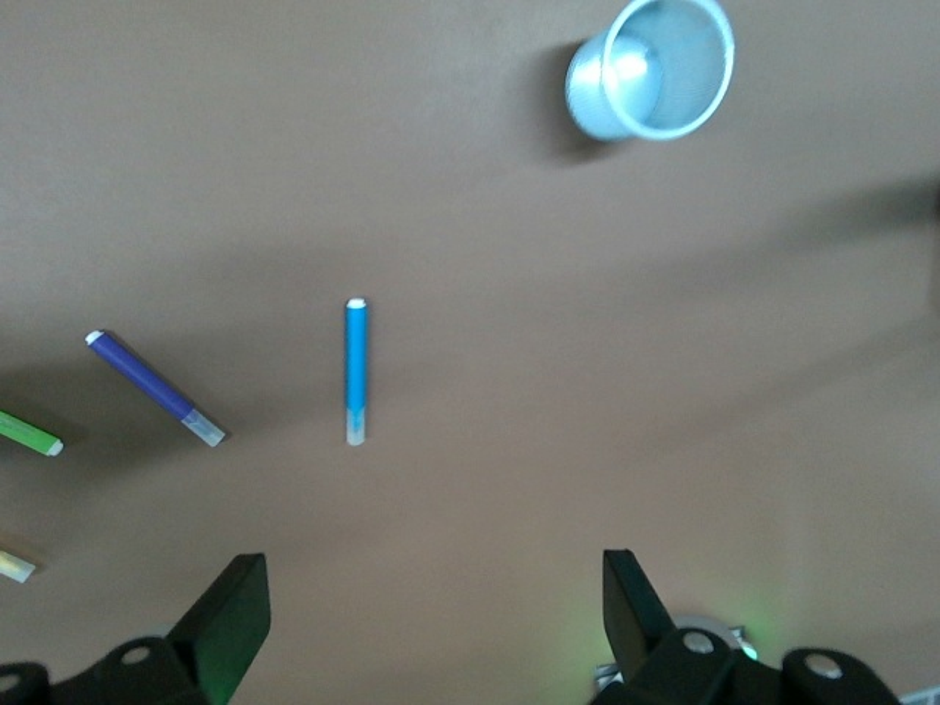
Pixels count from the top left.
[request] From the camera's view, which way, right or left, would the gripper need to slide to meet the blue marker located at (99, 341)?
Options: left | right
[reply] left
[request] Between the light blue translucent cup located at (651, 77) and the image centre, which has the smaller pixel x-coordinate, the centre or the object?
Options: the object | the centre
[reply] the centre
[request] If detections are sorted by top-left-origin y in ascending order, which comes first, the light blue translucent cup located at (651, 77) or the blue marker located at (99, 341)?
Options: the light blue translucent cup | the blue marker
[reply] the light blue translucent cup
[request] Does the blue marker located at (99, 341) lie within pixel columns width / 2 to width?
Options: no | yes
[reply] no
[request] From the camera's view, if the gripper moved a little leftward, would the space between it and the light blue translucent cup located at (651, 77) get smaller or larger?
Options: smaller | larger
[reply] larger
